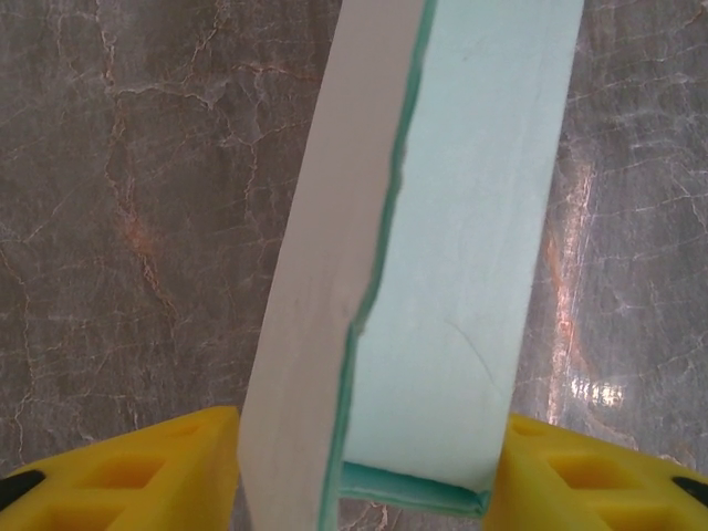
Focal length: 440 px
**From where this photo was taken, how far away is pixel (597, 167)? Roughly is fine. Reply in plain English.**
It's about 180 mm away.

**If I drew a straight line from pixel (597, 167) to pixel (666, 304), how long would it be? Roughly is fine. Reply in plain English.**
63 mm or so.

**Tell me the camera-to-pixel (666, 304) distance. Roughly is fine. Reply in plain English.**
176 mm or so.

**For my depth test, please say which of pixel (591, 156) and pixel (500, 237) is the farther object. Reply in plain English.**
Looks like pixel (591, 156).

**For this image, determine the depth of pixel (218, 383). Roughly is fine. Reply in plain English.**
That's 171 mm.

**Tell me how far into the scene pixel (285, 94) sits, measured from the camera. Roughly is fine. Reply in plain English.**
The depth is 180 mm.

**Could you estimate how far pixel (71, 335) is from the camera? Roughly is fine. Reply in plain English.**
172 mm or so.

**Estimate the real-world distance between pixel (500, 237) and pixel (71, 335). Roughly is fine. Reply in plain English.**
It comes to 171 mm.

